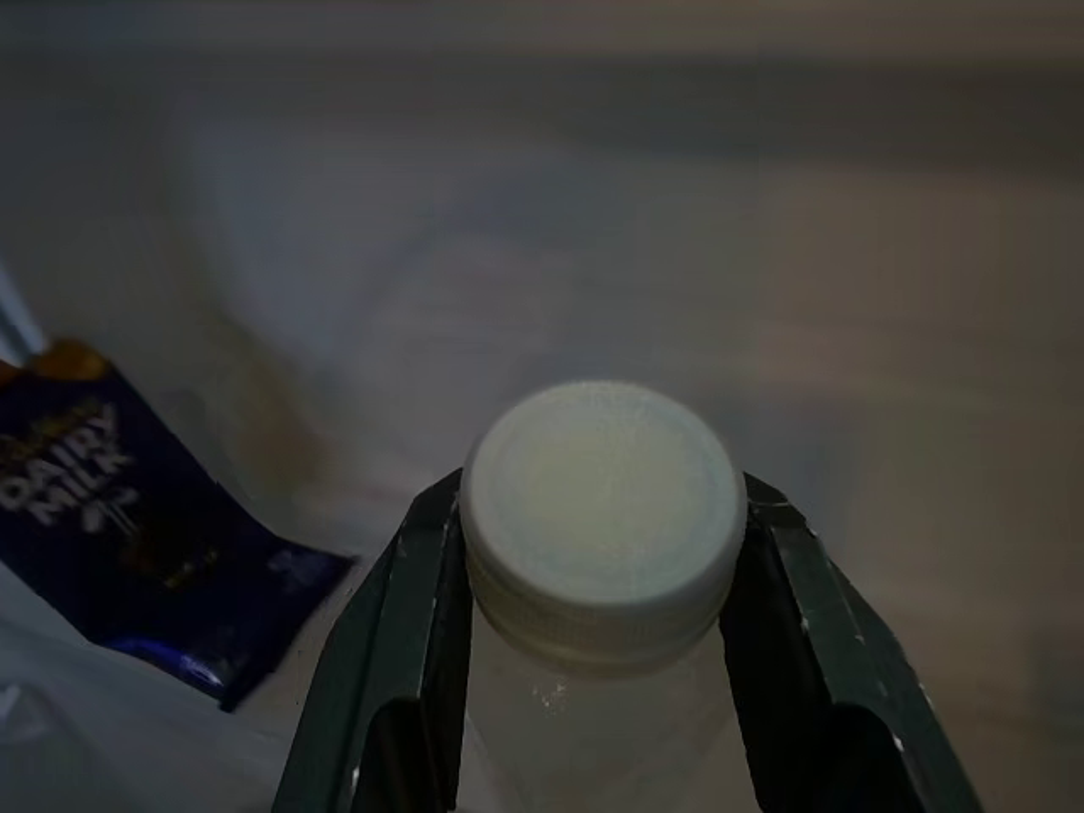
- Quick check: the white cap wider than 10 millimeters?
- Yes
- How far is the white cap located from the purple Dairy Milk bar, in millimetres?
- Looks like 137 millimeters.
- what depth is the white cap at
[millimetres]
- The white cap sits about 82 millimeters away.
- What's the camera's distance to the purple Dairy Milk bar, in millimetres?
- About 161 millimeters.
